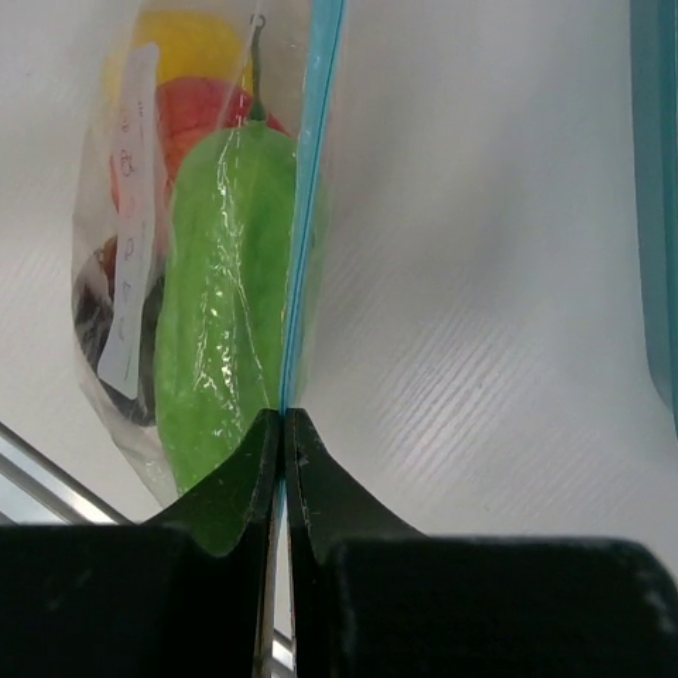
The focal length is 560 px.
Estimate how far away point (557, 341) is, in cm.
27.8
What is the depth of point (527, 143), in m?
0.266
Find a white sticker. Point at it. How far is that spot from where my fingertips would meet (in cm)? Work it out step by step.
Where the fingertips would meet: at (282, 419), depth ≈ 14.9 cm
White sticker: at (134, 133), depth ≈ 18.0 cm
Ahead = object depth - fingertip depth = 18.0 - 14.9 = 3.1 cm
Right of the fingertips ≈ -4.9 cm
Down from the fingertips ≈ -8.9 cm
Straight-line distance = sqrt(ahead^2 + right^2 + down^2) = sqrt(3.1^2 + (-4.9)^2 + (-8.9)^2) = 10.6 cm
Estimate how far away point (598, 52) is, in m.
0.258
